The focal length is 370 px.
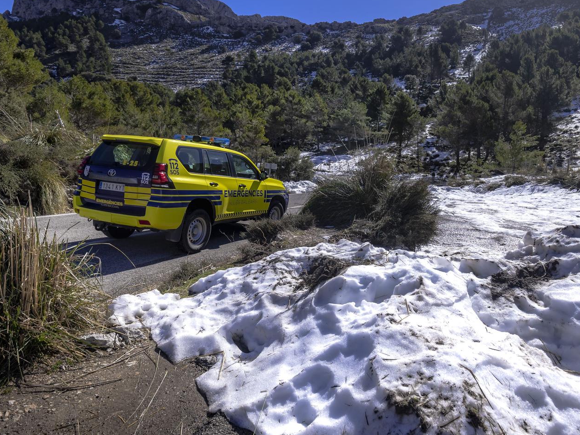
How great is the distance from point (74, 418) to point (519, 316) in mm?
3008

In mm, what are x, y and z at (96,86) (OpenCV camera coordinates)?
(-13488, -9360, 26723)

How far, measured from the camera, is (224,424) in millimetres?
2215

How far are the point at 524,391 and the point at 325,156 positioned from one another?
3451 centimetres

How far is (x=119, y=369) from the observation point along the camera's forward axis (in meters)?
2.75

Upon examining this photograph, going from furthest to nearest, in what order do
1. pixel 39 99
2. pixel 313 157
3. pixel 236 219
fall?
1. pixel 313 157
2. pixel 39 99
3. pixel 236 219

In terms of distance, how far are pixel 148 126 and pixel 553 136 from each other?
3982 cm

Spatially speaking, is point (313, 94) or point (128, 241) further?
point (313, 94)

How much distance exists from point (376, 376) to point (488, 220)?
5.92 metres

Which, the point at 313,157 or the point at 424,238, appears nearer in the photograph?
the point at 424,238

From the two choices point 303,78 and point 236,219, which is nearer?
point 236,219

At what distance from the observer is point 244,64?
76411 mm

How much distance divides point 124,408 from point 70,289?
1.08m

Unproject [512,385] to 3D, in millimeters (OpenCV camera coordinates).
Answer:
(1247, 932, 2004)

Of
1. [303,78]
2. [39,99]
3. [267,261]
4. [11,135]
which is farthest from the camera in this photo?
[303,78]

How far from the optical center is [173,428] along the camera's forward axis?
87.8 inches

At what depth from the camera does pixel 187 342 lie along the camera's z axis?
302 centimetres

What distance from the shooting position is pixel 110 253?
5930 mm

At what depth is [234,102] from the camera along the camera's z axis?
1708 inches

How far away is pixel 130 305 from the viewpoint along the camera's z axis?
3604mm

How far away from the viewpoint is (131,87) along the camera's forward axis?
38.3m

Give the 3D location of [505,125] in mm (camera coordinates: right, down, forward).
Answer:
(22145, -9458, 34509)

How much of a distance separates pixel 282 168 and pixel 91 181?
49.0 feet
